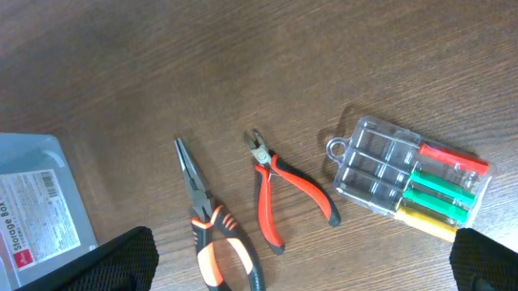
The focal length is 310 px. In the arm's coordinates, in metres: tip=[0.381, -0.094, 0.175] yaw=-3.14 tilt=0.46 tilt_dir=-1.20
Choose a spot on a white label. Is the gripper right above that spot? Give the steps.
White label: at (36, 225)
Going straight down, the gripper lands at: (339, 170)
Gap right in the picture ≈ -0.254 m
Gap up in the picture ≈ -0.050 m
Picture right, in the arm's axes = (cos(yaw), sin(yaw)) = (cos(-3.14), sin(-3.14)) = (-1.000, -0.002)
Picture up, in the arm's axes = (-sin(yaw), cos(yaw)) = (0.002, -1.000)
Move = gap right × picture right + gap up × picture up = -0.254 × (-1.000, -0.002) + (-0.050) × (0.002, -1.000) = (0.254, 0.051) m
Target = tip + move = (0.381, -0.094) + (0.254, 0.051) = (0.635, -0.043) m
Length of the move = √(0.254² + 0.051²) = 0.259 m
Lined up (within 0.02 m)? 0.259 ≥ 0.02, so no
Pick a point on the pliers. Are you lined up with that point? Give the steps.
Pliers: at (213, 217)
Going straight down, the gripper lands at: (339, 170)
Gap right in the picture ≈ -0.113 m
Gap up in the picture ≈ -0.046 m
Picture right, in the arm's axes = (cos(yaw), sin(yaw)) = (cos(-3.14), sin(-3.14)) = (-1.000, -0.002)
Picture up, in the arm's axes = (-sin(yaw), cos(yaw)) = (0.002, -1.000)
Move = gap right × picture right + gap up × picture up = -0.113 × (-1.000, -0.002) + (-0.046) × (0.002, -1.000) = (0.113, 0.046) m
Target = tip + move = (0.381, -0.094) + (0.113, 0.046) = (0.494, -0.048) m
Length of the move = √(0.113² + 0.046²) = 0.122 m
Lined up (within 0.02 m)? 0.122 ≥ 0.02, so no
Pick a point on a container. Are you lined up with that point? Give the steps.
Container: at (421, 182)
Going straight down, the gripper lands at: (339, 170)
Gap right in the picture ≈ 0.068 m
Gap up in the picture ≈ -0.007 m
Picture right, in the arm's axes = (cos(yaw), sin(yaw)) = (cos(-3.14), sin(-3.14)) = (-1.000, -0.002)
Picture up, in the arm's axes = (-sin(yaw), cos(yaw)) = (0.002, -1.000)
Move = gap right × picture right + gap up × picture up = 0.068 × (-1.000, -0.002) + (-0.007) × (0.002, -1.000) = (-0.068, 0.007) m
Target = tip + move = (0.381, -0.094) + (-0.068, 0.007) = (0.313, -0.087) m
Length of the move = √((-0.068)² + 0.007²) = 0.068 m
Lined up (within 0.02 m)? 0.068 ≥ 0.02, so no
